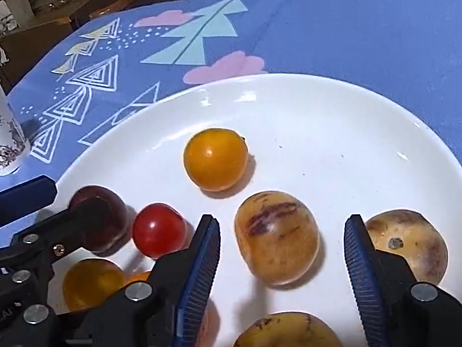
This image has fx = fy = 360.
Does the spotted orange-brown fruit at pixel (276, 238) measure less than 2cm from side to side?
Nope.
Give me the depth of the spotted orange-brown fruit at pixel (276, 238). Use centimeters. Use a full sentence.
The spotted orange-brown fruit at pixel (276, 238) appears at a camera distance of 14.6cm.
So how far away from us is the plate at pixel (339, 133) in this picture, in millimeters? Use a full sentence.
Measured from the camera, the plate at pixel (339, 133) is 223mm away.
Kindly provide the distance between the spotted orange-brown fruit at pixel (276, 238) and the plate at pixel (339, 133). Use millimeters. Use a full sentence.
The real-world distance between the spotted orange-brown fruit at pixel (276, 238) and the plate at pixel (339, 133) is approximately 96mm.
